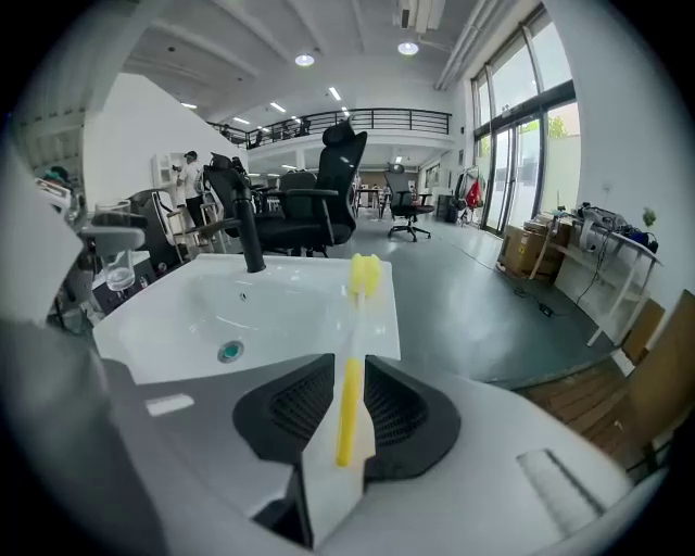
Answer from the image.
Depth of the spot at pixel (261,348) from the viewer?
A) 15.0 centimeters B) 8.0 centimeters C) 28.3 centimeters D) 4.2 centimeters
C
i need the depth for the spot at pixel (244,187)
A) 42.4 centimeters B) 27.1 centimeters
B
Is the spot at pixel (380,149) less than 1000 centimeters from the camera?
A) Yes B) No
A
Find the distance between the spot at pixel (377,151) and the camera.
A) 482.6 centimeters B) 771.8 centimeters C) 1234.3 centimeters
A
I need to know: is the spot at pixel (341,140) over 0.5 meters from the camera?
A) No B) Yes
B
